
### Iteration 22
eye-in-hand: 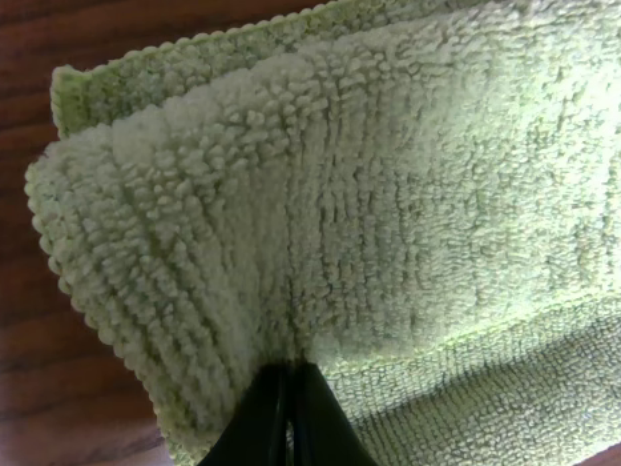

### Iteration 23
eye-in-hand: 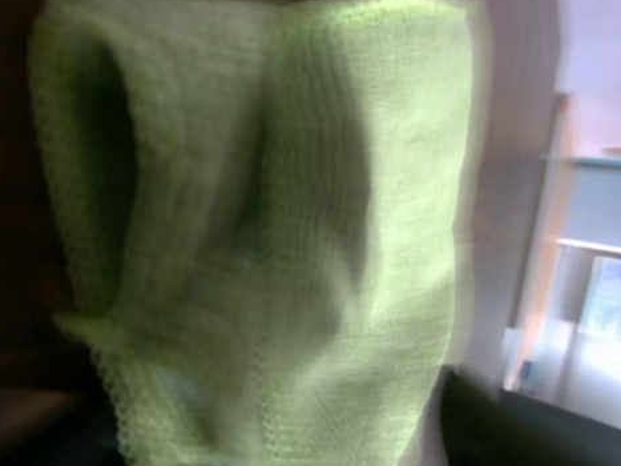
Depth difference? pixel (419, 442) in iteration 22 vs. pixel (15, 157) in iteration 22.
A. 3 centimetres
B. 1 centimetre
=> A. 3 centimetres
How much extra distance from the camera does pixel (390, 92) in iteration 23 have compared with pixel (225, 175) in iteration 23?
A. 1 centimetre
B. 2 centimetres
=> B. 2 centimetres

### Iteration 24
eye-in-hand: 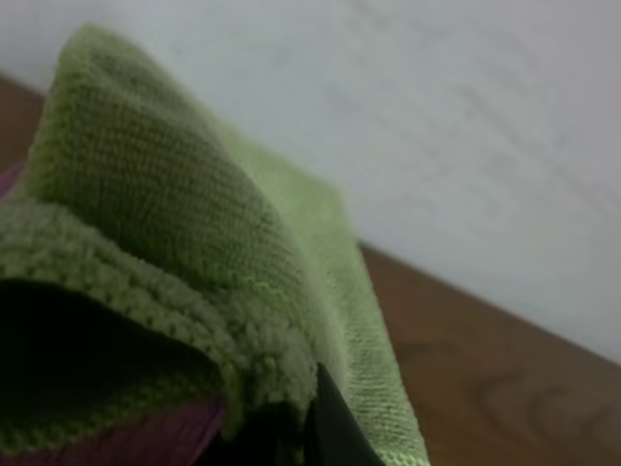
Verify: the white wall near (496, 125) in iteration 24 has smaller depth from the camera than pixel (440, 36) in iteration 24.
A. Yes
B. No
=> B. No

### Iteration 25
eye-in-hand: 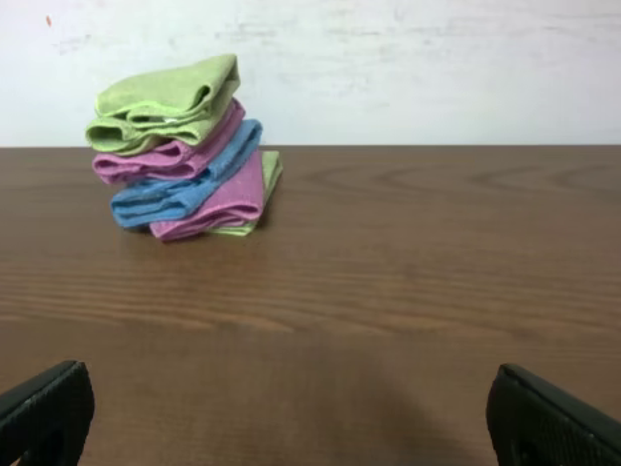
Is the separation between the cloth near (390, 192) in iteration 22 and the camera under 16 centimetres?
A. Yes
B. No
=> A. Yes
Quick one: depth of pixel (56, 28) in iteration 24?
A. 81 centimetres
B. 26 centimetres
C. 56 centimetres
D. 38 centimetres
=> B. 26 centimetres
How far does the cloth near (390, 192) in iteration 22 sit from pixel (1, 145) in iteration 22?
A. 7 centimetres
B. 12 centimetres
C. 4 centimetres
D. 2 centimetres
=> A. 7 centimetres
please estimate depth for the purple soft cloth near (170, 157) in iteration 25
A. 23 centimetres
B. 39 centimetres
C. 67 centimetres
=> B. 39 centimetres
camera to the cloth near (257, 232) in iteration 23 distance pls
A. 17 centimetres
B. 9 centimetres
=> B. 9 centimetres
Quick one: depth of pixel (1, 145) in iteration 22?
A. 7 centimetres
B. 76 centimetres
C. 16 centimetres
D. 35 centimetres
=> A. 7 centimetres
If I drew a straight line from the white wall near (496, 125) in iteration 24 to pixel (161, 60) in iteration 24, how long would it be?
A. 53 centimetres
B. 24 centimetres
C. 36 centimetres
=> B. 24 centimetres
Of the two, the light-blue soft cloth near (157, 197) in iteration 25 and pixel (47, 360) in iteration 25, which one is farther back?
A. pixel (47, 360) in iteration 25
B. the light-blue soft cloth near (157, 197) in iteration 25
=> B. the light-blue soft cloth near (157, 197) in iteration 25
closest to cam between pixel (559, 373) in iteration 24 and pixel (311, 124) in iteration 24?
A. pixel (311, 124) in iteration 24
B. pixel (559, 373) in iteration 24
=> A. pixel (311, 124) in iteration 24
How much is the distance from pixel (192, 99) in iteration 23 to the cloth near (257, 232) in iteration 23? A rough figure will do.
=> 3 centimetres.
